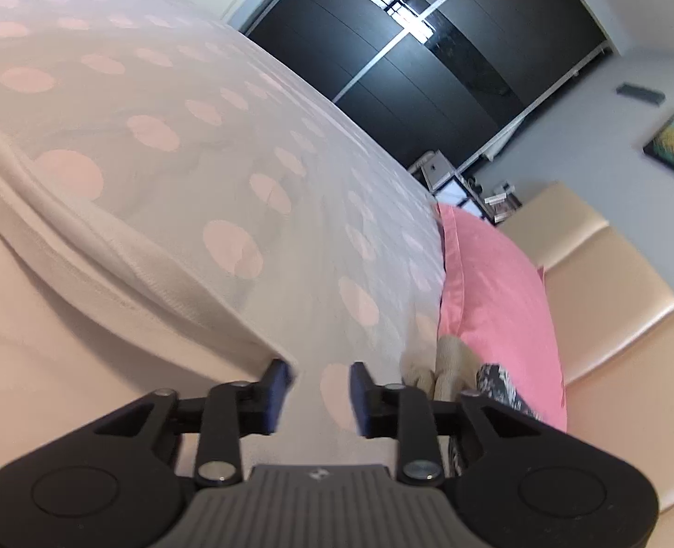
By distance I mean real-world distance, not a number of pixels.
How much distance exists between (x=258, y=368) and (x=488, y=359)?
51.8cm

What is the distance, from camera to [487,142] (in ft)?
7.003

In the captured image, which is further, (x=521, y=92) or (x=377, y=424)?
(x=521, y=92)

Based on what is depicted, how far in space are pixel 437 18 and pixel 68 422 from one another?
7.979 ft

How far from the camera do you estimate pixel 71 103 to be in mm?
273

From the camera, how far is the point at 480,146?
2.157 meters

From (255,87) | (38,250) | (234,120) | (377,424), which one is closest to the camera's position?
(377,424)

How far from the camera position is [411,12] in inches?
66.73

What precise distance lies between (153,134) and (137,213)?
0.490 feet

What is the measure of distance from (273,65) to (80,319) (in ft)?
3.764

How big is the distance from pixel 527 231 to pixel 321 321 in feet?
4.360

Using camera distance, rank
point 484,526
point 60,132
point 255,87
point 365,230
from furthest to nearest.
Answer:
point 255,87 → point 365,230 → point 60,132 → point 484,526

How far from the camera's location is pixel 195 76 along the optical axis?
0.546m

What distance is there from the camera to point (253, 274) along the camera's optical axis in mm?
341

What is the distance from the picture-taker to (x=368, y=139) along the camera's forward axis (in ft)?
4.178

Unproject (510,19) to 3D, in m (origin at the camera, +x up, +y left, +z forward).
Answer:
(1.676, -1.160, 1.621)

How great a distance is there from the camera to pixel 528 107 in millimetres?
1960

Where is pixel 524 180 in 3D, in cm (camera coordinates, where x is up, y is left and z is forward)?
(55.1, -109.3, 177.2)

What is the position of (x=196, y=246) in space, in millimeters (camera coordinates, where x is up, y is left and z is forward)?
(27, 131, 308)

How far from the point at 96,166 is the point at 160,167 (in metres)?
0.081

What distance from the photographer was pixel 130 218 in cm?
26.4

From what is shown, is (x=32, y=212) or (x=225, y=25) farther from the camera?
(x=225, y=25)

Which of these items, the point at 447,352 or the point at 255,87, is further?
the point at 255,87
